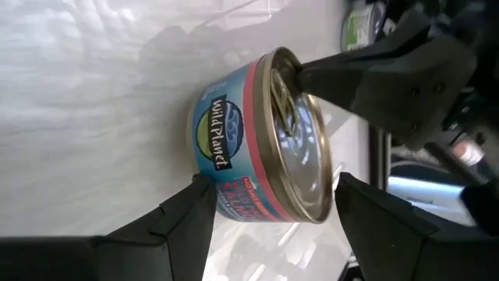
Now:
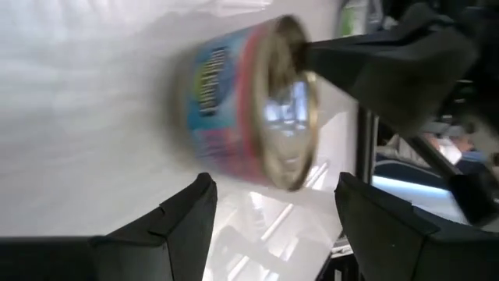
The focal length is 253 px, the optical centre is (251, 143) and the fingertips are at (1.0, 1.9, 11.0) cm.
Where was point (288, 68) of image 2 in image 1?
[287, 97]
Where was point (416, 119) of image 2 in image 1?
[422, 130]
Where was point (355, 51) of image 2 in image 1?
[348, 69]
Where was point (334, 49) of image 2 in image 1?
[326, 69]
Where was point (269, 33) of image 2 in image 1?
[266, 71]
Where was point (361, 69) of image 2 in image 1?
[357, 87]
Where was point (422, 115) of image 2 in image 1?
[427, 125]
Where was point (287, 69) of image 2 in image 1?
[286, 98]
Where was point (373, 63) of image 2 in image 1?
[368, 79]
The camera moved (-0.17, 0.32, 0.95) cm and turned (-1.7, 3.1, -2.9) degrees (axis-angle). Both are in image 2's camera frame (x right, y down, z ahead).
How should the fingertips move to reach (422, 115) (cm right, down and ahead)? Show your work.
In image 1: (427, 125)
Lens distortion: small
With the camera's turn undone = (427, 125) rotated by (1.7, -3.1, 2.9) degrees = (409, 127)
Shift in x = 409 - 422 = -13 px
Pixels from centre = 409 - 251 = 158 px
Depth = (focal length * move right - pixels from centre * move ahead) / shift = (253 * (-0.17) - 158 * 0.95) / (-13) = (-43.01 - 150.1) / (-13) = -193.11 / (-13) = 14.9 cm
Right of the camera = (x - centre x) * depth / focal length = (422 - 251) * 14.9 / 253 = 10.1 cm
Down from the camera = (y - centre y) * depth / focal length = (115 - 143) * 14.9 / 253 = -1.6 cm
From the fingertips = (right, down, depth) - fingertips = (10.1, -1.6, 14.9) - (1.0, 1.9, 11.0) = (9.1, -3.5, 3.9) cm
Between the fingers? no
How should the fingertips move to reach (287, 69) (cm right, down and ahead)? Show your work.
In image 1: (286, 98)
Lens distortion: too large to triangulate
Estimated depth ~ 12.4 cm
Right of the camera = (x - centre x) * depth / focal length = (287 - 251) * 12.4 / 253 = 1.8 cm
Down from the camera = (y - centre y) * depth / focal length = (69 - 143) * 12.4 / 253 = -3.6 cm
From the fingertips = (right, down, depth) - fingertips = (1.8, -3.6, 12.4) - (1.0, 1.9, 11.0) = (0.8, -5.5, 1.4) cm
Between the fingers? no
